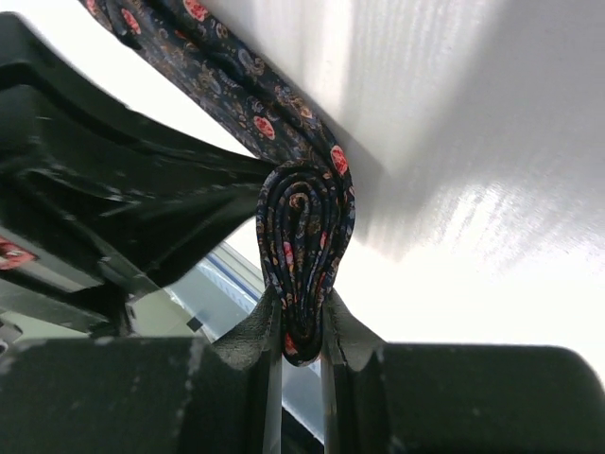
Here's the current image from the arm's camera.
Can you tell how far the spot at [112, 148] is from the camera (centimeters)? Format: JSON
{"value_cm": 10.9}

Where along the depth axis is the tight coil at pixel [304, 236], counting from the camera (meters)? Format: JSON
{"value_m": 0.143}

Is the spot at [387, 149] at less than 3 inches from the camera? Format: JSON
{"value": false}

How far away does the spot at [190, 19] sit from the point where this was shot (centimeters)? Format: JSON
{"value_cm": 17.2}

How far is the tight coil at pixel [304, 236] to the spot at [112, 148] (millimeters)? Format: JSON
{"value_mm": 73}

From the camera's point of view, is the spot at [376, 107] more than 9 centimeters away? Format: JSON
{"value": true}

